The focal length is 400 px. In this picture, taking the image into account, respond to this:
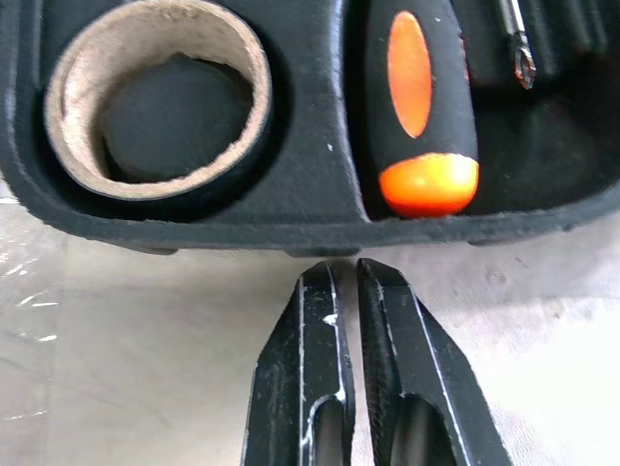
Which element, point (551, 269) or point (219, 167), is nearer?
point (219, 167)

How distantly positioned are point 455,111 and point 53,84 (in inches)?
3.58

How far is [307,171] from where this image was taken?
8.5 cm

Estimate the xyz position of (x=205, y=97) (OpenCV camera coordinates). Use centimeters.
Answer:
(-2.6, -3.3, 9.6)

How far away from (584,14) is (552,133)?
27 mm

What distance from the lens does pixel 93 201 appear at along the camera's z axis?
9.0 centimetres

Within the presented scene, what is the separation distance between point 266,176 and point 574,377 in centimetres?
8.7

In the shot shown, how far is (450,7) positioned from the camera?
0.305 feet

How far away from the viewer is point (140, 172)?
0.09 m

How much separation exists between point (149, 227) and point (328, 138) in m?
0.04

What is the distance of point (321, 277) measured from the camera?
3.28 inches

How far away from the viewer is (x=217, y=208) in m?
0.09

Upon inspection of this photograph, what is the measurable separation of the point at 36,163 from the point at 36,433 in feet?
0.21

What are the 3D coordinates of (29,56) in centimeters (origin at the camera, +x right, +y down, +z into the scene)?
(-6.9, -4.3, 9.5)

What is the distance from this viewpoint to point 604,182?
0.257 feet

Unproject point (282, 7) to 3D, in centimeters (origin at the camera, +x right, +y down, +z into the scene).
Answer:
(-0.7, -5.4, 9.3)

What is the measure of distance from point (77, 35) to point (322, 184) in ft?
0.25

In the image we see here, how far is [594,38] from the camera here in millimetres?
87

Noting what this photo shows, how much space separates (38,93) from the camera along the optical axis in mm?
95
